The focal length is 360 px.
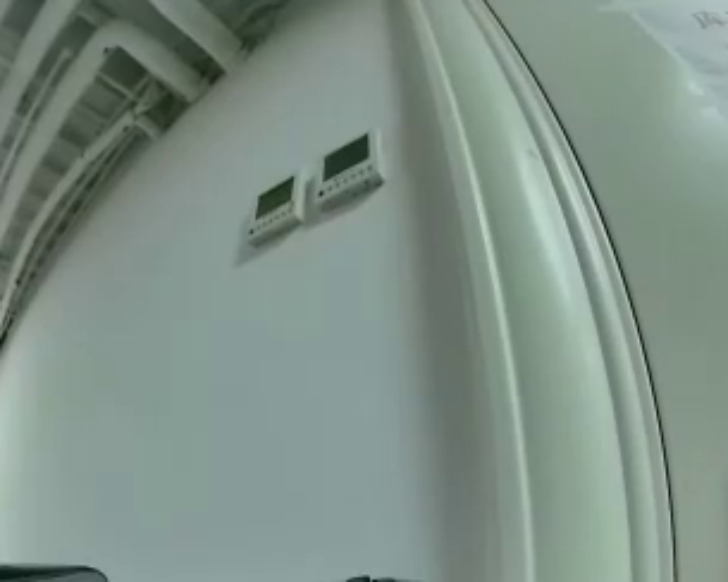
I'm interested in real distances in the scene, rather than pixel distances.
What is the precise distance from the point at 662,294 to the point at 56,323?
163.2cm

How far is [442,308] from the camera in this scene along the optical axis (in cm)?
30.0

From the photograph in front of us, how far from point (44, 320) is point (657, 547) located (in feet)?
6.534

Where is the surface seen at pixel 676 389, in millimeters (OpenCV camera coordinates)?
(204, 51, 184)

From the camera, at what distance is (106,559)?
0.416 metres

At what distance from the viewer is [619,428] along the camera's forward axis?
187mm

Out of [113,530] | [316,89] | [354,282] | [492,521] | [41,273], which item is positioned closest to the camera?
[492,521]

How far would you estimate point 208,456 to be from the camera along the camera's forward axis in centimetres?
36.9

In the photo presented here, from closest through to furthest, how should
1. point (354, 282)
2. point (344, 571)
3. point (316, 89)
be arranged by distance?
1. point (344, 571)
2. point (354, 282)
3. point (316, 89)

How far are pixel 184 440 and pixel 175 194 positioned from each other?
596 millimetres

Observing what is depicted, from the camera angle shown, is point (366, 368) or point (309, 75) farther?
point (309, 75)

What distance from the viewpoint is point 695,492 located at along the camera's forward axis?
0.486 ft

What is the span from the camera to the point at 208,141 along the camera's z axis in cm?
82.2

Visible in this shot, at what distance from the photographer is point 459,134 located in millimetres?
351

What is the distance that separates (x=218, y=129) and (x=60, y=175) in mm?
1591

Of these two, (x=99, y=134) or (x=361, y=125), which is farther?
(x=99, y=134)

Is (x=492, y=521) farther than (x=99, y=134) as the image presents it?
No

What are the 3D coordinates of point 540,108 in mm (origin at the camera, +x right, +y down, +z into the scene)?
(176, -195, 352)

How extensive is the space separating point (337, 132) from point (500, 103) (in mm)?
230

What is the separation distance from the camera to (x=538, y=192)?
0.297 metres

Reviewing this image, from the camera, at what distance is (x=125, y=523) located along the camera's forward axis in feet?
1.374

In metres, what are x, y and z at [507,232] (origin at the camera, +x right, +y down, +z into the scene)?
(0.111, -0.049, 0.280)

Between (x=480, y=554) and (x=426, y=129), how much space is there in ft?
1.400
